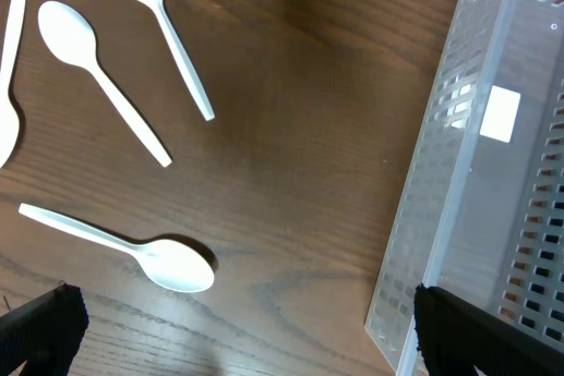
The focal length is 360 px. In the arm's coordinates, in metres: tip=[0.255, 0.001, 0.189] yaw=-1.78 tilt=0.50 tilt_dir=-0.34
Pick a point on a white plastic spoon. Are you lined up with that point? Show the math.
White plastic spoon: pixel (176, 267)
Spot straight below the gripper: (228, 229)
Gap right in the image ≈ -0.042 m
Gap up in the image ≈ -0.031 m
Image right, in the arm's axes = (cos(yaw), sin(yaw)) = (cos(-1.78), sin(-1.78)) = (-0.208, -0.978)
Image up, in the arm's axes = (-sin(yaw), cos(yaw)) = (0.978, -0.208)
Move = gap right * image right + gap up * image up = -0.042 * (-0.208, -0.978) + (-0.031) * (0.978, -0.208) = (-0.022, 0.048) m
New position = tip + move = (0.255, 0.001) + (-0.022, 0.048) = (0.233, 0.049) m
Length of the move = sqrt((-0.022)^2 + 0.048^2) = 0.053 m
Lined up (within 0.02 m)? 0.053 >= 0.02, so no
